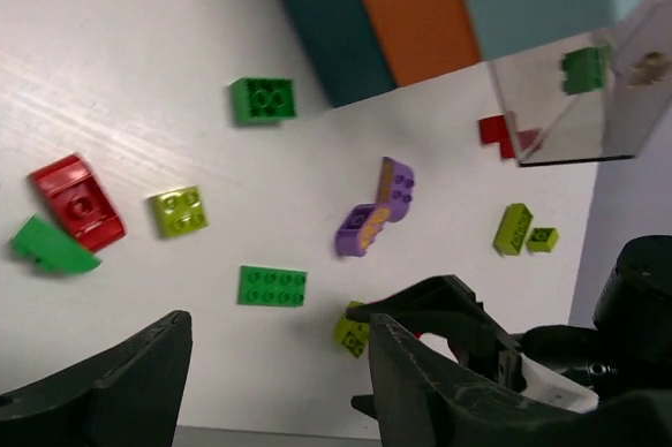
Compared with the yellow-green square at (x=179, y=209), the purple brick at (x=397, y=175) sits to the right in the photo.
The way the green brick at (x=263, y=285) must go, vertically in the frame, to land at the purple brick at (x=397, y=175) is up.
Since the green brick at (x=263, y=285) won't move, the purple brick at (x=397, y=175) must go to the left in the image to meet it.
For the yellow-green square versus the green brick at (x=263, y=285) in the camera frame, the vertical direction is up.
